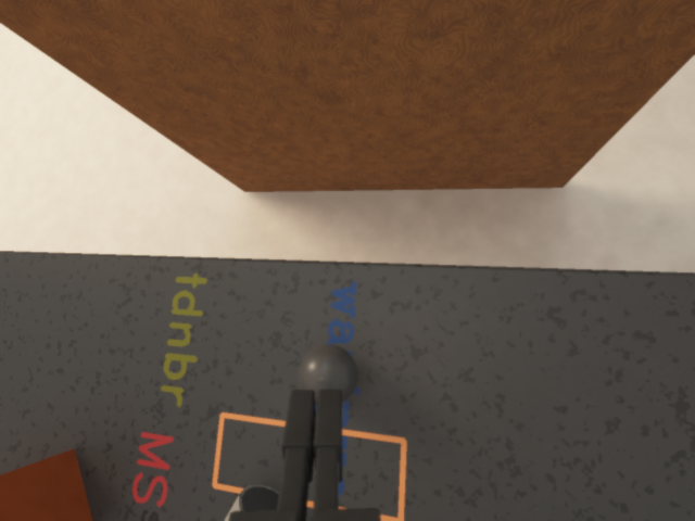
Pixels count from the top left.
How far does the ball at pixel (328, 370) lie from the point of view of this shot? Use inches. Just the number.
6.7
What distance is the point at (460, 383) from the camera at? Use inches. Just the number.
7.2
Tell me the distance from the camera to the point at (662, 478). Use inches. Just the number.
6.2
